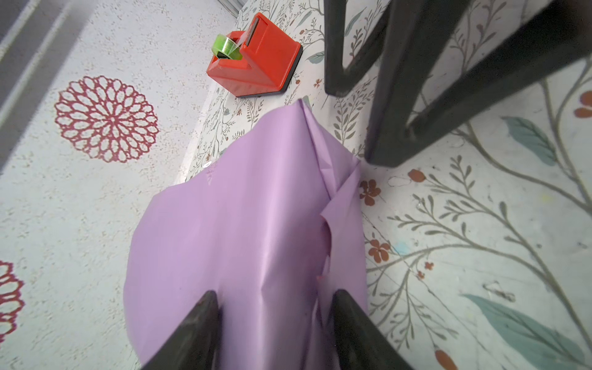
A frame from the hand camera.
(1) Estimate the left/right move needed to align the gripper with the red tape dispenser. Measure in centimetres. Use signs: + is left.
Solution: +1.9
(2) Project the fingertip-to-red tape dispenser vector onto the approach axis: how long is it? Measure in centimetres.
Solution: 22.3
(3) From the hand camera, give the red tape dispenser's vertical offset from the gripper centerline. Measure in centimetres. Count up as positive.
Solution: +8.4
